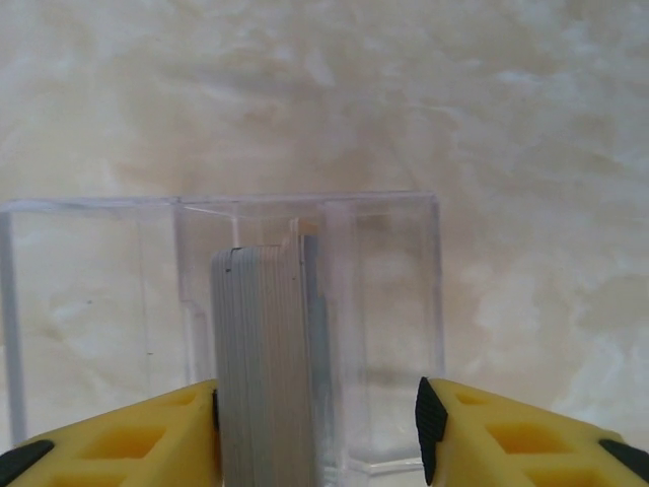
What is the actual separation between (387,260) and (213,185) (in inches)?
2.80

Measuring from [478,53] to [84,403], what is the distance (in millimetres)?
199

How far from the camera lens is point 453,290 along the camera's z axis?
0.519 feet

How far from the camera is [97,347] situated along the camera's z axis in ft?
0.459

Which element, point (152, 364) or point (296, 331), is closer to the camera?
point (296, 331)

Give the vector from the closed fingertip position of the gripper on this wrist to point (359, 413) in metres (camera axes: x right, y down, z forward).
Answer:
(0.013, 0.028, 0.060)

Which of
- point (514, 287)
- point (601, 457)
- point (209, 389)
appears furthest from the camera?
point (514, 287)

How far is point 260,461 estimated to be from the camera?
0.076m

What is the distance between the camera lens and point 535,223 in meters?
0.163

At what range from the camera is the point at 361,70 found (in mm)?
153

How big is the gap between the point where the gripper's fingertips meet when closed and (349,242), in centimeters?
7.0

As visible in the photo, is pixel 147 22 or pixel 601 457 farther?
pixel 147 22

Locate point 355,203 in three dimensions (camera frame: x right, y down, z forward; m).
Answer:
(0.012, -0.017, 0.153)

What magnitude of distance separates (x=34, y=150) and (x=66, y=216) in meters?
0.025

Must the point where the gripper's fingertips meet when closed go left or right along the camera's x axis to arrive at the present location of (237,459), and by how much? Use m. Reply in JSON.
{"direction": "left", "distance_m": 0.017}

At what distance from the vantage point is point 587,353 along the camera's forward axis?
16.7cm

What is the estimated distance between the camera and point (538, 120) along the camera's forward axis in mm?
163

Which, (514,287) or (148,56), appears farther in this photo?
(514,287)

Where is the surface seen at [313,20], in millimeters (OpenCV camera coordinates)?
(-4, -86, 150)

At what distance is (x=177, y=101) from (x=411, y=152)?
8.9cm

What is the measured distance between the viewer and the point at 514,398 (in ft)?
0.533

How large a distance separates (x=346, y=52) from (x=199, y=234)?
8.9cm

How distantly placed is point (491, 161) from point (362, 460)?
12.8 centimetres

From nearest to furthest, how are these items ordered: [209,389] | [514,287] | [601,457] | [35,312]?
1. [601,457]
2. [209,389]
3. [35,312]
4. [514,287]

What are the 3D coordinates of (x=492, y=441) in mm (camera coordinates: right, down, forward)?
(27, 31, 63)

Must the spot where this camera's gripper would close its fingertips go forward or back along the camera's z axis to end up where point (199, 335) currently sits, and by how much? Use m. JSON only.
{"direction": "forward", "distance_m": 0.051}

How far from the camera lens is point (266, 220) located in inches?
5.82
